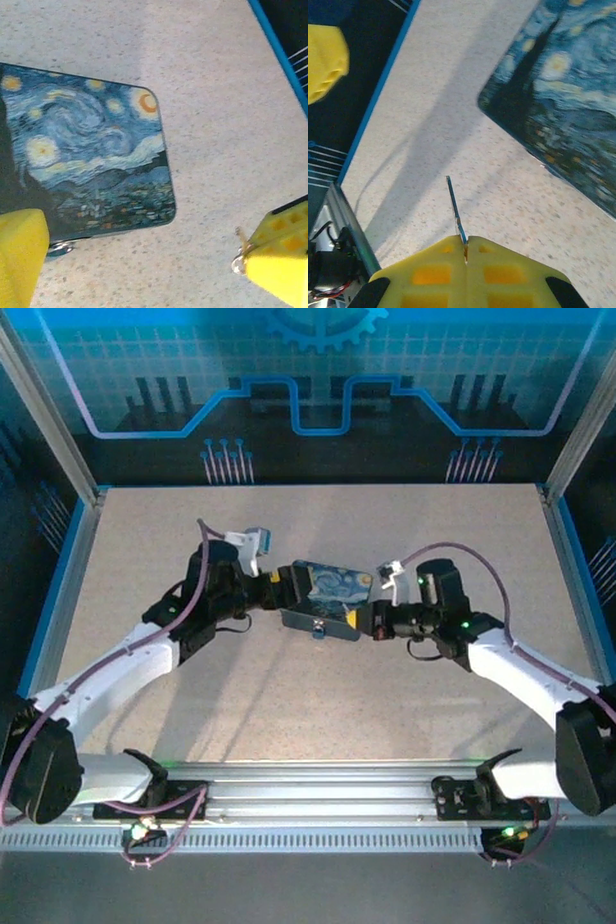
Input: fingertips to the Starry Night tin at pixel <51, 142> under 30 centimetres?
a. No
b. Yes
Output: b
